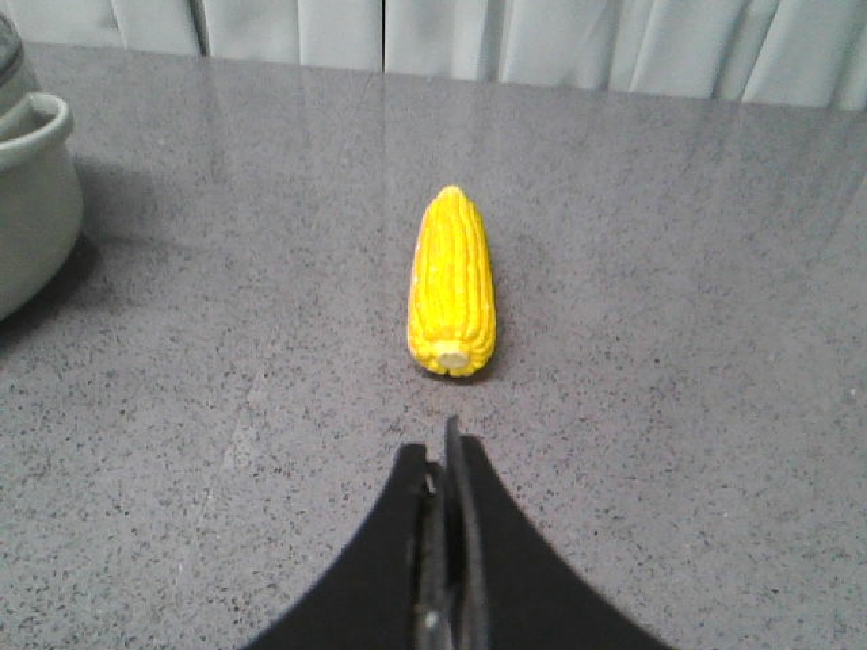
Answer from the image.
* **the bright yellow corn fingertip range (cm):** 25
